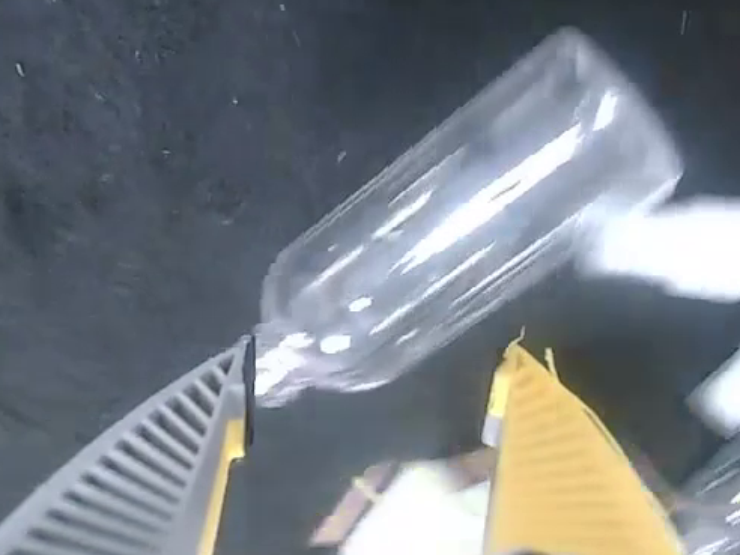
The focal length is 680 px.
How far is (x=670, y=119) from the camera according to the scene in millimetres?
179

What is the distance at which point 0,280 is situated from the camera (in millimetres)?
178

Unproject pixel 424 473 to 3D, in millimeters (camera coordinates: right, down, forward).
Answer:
(18, 65, 229)

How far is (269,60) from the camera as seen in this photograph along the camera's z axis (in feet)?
0.523

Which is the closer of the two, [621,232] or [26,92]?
[26,92]

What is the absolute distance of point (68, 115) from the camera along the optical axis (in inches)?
6.28

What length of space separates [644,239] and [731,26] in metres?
0.057

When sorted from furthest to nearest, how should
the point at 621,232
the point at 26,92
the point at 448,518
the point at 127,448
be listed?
the point at 448,518, the point at 621,232, the point at 26,92, the point at 127,448

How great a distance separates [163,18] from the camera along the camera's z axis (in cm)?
15.2

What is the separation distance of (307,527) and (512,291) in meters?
0.110

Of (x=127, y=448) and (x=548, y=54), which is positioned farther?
(x=548, y=54)

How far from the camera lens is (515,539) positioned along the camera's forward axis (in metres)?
0.087

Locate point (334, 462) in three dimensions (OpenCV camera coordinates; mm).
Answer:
(-12, 60, 223)

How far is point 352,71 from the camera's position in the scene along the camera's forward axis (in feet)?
0.534

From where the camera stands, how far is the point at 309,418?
0.213 metres

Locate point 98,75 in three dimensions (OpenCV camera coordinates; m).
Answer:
(-0.063, -0.047, 0.156)

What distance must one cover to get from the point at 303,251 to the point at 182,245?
3.2 cm

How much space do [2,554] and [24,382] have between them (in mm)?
131

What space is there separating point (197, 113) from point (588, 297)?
0.396 ft

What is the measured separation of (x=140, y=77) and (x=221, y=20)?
24mm

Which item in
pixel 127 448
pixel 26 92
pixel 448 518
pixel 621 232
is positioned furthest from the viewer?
pixel 448 518

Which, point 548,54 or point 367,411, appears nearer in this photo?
point 548,54

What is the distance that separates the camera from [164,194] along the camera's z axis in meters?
0.172
